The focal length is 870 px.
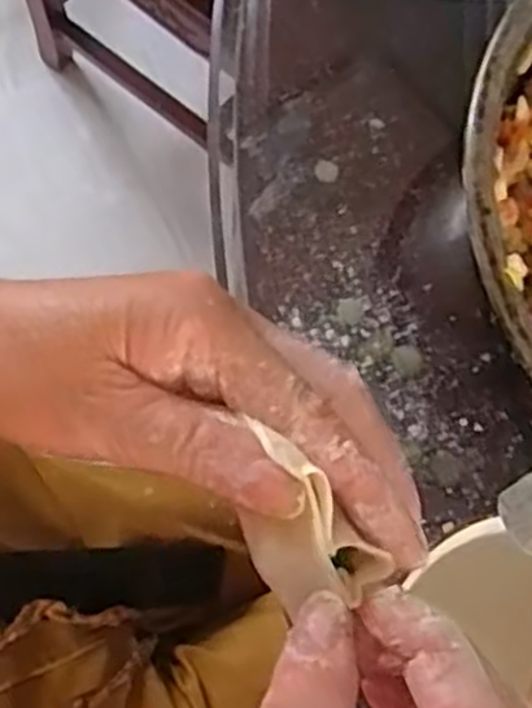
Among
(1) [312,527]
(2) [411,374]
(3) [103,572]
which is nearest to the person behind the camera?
(1) [312,527]

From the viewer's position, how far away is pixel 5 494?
43.2 centimetres

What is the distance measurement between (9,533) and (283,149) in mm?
221

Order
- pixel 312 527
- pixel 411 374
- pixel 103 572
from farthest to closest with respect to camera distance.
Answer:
1. pixel 103 572
2. pixel 411 374
3. pixel 312 527

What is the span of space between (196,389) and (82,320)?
0.033 meters

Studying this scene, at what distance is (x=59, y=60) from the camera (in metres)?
1.177

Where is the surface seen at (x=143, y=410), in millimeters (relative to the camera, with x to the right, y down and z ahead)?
(-30, 13, 214)

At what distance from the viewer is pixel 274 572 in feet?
0.714

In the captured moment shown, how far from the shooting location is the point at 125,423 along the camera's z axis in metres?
0.214

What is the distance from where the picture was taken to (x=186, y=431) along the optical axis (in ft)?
0.699

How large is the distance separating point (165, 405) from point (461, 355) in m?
0.174

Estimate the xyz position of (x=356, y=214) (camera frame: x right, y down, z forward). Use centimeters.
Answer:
(3.7, -5.9, 36.5)

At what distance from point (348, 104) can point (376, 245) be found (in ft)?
0.215

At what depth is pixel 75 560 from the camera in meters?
0.434

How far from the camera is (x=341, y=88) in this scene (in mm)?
378

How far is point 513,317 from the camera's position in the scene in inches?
10.76

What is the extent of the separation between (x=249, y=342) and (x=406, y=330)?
0.154 metres

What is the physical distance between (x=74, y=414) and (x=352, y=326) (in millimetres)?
164

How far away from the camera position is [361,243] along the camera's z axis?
363 millimetres

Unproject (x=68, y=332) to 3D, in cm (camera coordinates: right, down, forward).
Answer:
(-5.0, -0.6, 21.5)

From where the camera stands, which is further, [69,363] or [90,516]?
[90,516]

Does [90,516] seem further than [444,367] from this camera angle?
Yes
